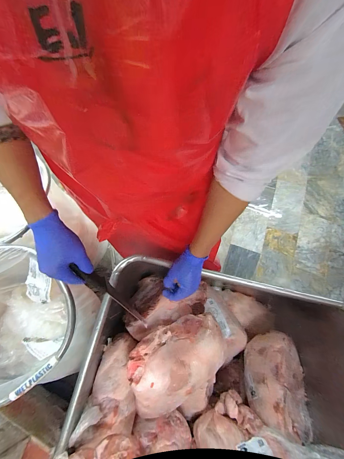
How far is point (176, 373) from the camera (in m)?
0.50
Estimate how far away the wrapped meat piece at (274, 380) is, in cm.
72.7
